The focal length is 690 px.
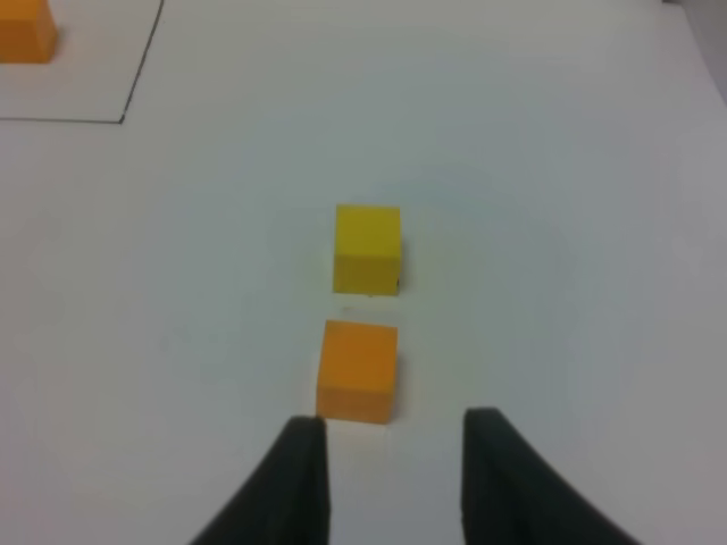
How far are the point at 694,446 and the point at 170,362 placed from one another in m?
0.302

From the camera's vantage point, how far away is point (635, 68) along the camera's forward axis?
2.019ft

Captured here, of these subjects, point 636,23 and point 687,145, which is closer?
point 687,145

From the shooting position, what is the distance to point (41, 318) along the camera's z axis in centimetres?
41.8

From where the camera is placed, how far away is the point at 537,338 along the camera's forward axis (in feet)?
1.415

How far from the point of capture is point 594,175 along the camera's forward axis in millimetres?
527

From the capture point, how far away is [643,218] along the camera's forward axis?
0.502 metres

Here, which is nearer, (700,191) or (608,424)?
(608,424)

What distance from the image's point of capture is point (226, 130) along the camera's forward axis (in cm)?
53.3

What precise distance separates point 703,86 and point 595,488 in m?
0.398

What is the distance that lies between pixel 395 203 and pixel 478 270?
0.080m

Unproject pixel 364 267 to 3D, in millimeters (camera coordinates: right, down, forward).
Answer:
(-1, -4, 422)

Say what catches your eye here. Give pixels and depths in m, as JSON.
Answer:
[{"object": "orange block", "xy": [358, 370], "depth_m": 0.364}, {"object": "yellow block", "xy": [366, 249], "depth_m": 0.415}]

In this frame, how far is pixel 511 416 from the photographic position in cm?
39.7

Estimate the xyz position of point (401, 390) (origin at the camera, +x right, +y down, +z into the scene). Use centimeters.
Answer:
(2.1, 6.8, 40.3)

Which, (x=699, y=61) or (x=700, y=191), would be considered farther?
(x=699, y=61)

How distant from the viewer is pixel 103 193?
48.4cm

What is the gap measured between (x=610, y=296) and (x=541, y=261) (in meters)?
0.050
